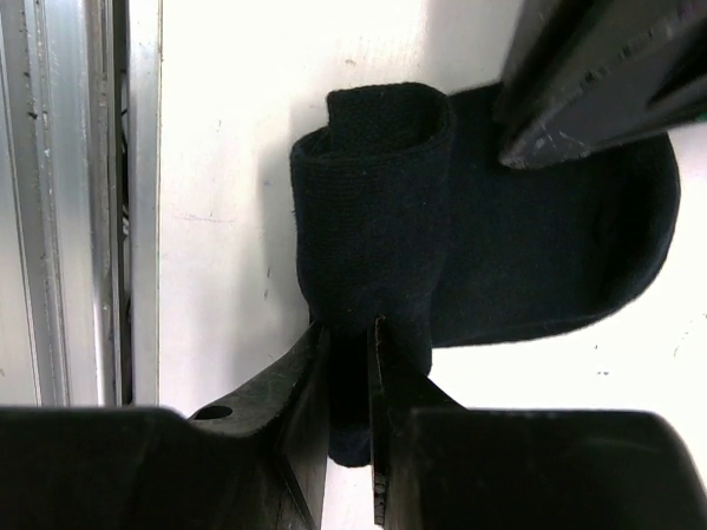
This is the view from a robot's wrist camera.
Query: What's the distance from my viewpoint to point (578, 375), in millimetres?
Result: The depth is 196 mm.
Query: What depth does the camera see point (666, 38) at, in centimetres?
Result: 8.6 cm or so.
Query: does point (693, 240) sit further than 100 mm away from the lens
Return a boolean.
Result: true
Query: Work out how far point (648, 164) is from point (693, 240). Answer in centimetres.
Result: About 5.1 cm, straight-line.
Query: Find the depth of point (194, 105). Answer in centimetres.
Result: Roughly 12.8 cm from the viewpoint.
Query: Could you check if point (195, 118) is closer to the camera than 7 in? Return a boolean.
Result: true
